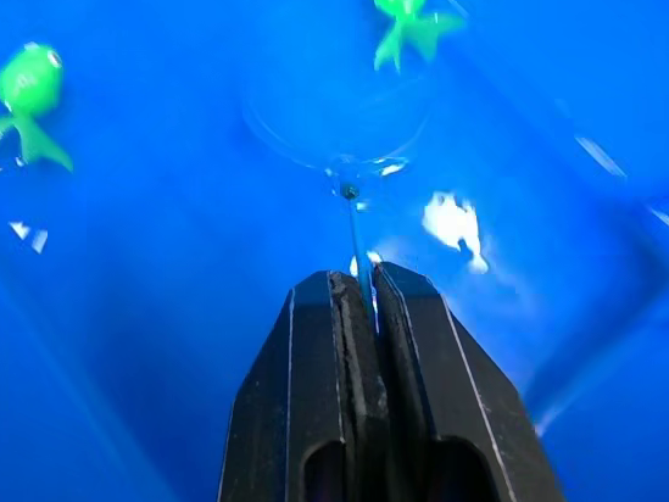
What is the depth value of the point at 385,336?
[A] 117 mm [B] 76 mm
B
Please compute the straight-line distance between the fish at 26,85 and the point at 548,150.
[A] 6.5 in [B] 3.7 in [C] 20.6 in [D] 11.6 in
A
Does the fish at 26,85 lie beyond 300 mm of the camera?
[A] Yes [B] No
B
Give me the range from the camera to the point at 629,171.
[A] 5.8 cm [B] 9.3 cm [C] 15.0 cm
C
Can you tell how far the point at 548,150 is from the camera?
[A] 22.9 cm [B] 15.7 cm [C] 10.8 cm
B
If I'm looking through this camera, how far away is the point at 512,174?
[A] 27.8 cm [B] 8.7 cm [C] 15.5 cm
C
